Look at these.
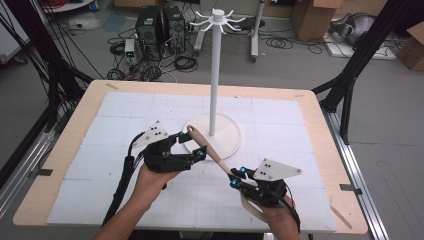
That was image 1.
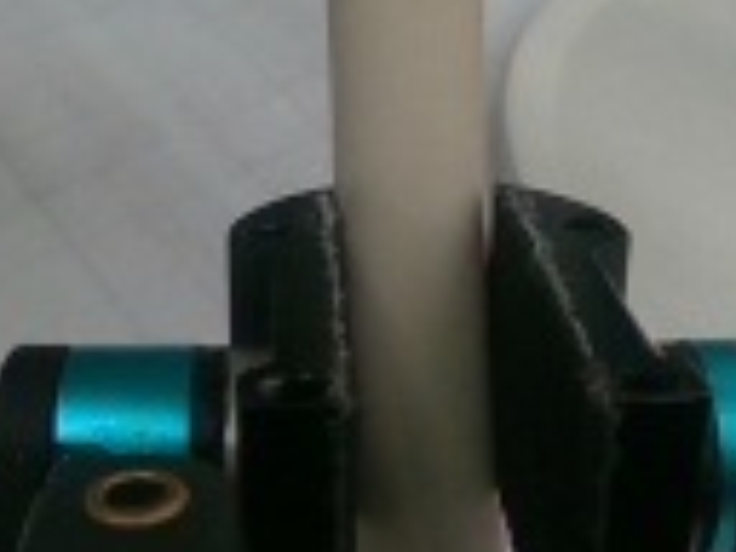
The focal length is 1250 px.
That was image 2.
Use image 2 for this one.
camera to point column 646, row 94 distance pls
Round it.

I'd say 0.31 m.

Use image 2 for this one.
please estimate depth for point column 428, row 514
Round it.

Depth: 0.09 m.

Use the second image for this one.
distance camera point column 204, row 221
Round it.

Around 0.29 m.

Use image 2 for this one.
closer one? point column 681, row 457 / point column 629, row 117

Closer: point column 681, row 457

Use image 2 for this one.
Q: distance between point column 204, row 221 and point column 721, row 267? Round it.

Estimated: 0.12 m.

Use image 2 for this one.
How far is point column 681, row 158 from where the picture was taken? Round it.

I'd say 0.29 m.

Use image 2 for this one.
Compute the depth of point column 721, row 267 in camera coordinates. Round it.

Around 0.27 m.

